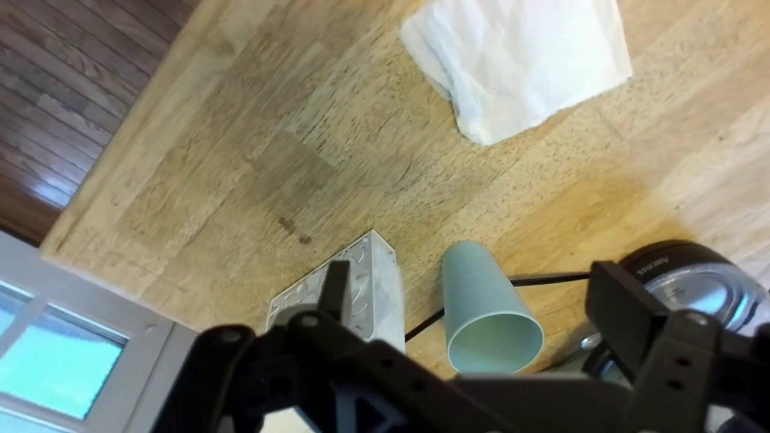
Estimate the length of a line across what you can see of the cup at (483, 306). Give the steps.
Physical size ~ 7.5 cm
Opposite edges: (444, 308), (526, 305)
Size in the image = sqrt((526 - 444)**2 + (308 - 305)**2) = 82 px
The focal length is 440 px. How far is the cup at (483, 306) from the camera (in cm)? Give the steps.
Distance = focal length * physical size / size in the image = 440 * 7.5 / 82 = 40.2 cm
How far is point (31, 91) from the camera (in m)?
1.226
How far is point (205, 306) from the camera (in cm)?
51.9
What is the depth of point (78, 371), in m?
1.327
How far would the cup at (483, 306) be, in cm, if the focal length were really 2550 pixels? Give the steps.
Distance = focal length * physical size / size in the image = 2550 * 7.5 / 82 = 233.2 cm
